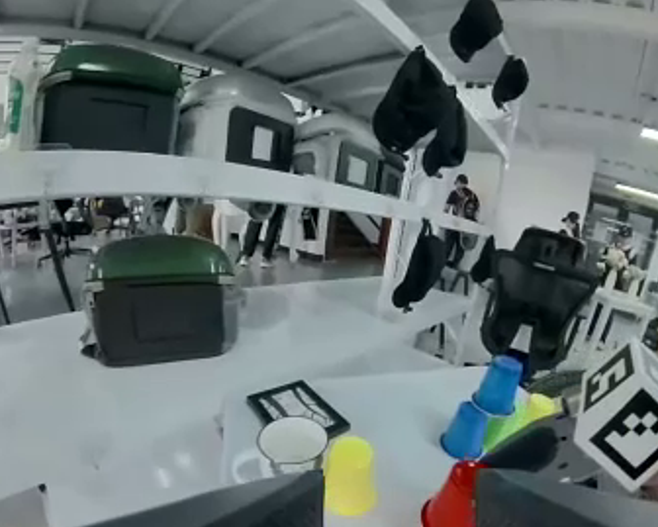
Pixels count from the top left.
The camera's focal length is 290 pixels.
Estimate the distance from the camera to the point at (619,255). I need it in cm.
167.9 centimetres
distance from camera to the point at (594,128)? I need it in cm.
290.7 centimetres
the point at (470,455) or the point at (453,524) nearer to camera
the point at (453,524)
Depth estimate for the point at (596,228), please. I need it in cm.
398.3 centimetres
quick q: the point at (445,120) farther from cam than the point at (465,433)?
yes
